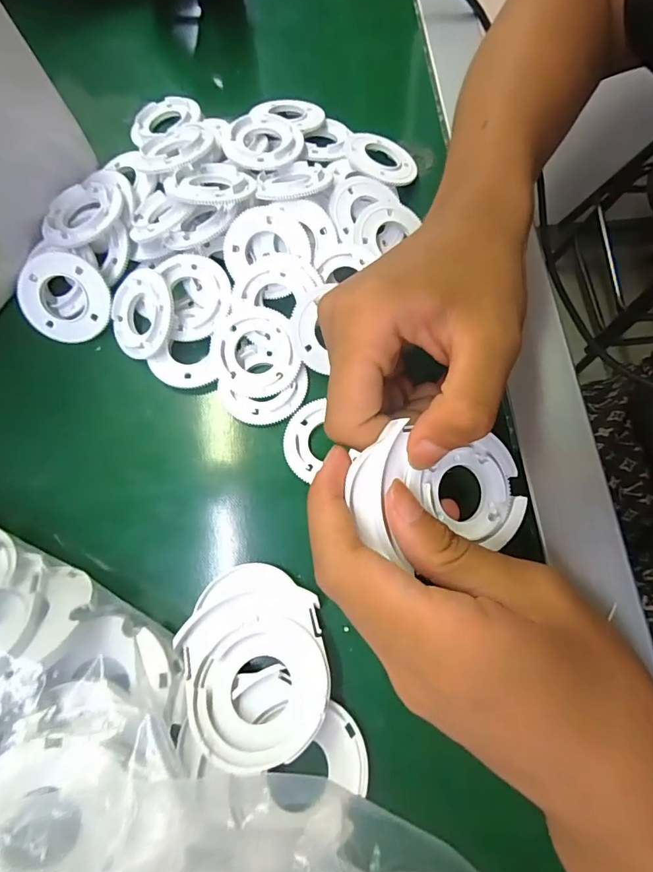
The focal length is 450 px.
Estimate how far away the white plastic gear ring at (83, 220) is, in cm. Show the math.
Edges: (45, 216), (121, 215)
True size ≈ 3.9 cm
Size in the image = √((121 − 45)² + (216 − 215)²) = 76 px
Distance from the camera = focal length × true size ÷ size in the image = 450 × 3.9 ÷ 76 = 23.1 cm
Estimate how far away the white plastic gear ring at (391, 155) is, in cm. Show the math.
Edges: (347, 144), (417, 174)
True size ≈ 4.4 cm
Size in the image = √((417 − 347)² + (174 − 144)²) = 76 px
Distance from the camera = focal length × true size ÷ size in the image = 450 × 4.4 ÷ 76 = 26.1 cm
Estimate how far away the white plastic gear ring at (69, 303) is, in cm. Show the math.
Edges: (15, 296), (111, 296)
True size ≈ 4.7 cm
Size in the image = 111 − 15 = 96 px
Distance from the camera = focal length × true size ÷ size in the image = 450 × 4.7 ÷ 96 = 22.0 cm
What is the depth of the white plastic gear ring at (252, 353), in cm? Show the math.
Edges: (258, 307), (258, 398)
True size ≈ 4.5 cm
Size in the image = 398 − 307 = 91 px
Distance from the camera = focal length × true size ÷ size in the image = 450 × 4.5 ÷ 91 = 22.3 cm
